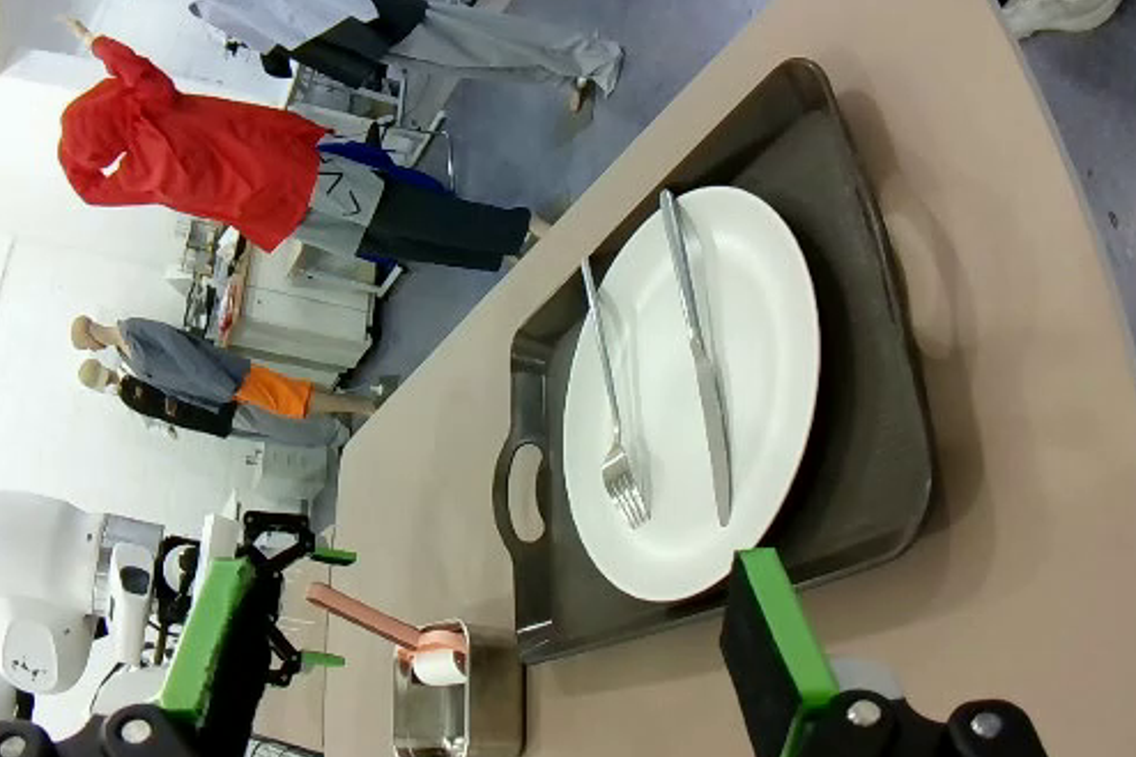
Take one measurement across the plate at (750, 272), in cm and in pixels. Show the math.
Physical size ≈ 25.2 cm
Edges: (657, 599), (725, 188)
Size in pixels = √((725 − 657)² + (599 − 188)²) = 417 px
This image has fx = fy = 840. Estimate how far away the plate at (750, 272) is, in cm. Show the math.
Distance from the camera = focal length × physical size / size in pixels = 840 × 25.2 / 417 = 50.8 cm
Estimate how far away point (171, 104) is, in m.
2.356
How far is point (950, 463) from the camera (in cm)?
33.8
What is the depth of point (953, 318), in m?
0.351
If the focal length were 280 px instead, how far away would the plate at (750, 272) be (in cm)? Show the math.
Distance from the camera = focal length × physical size / size in pixels = 280 × 25.2 / 417 = 16.9 cm
